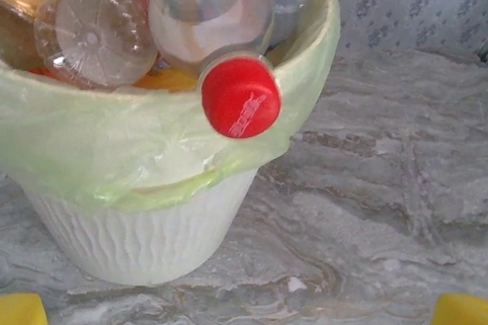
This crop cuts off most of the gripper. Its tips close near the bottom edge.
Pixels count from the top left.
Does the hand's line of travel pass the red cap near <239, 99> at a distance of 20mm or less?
No
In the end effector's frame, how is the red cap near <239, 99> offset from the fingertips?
Right 1mm, up 34mm, forward 72mm
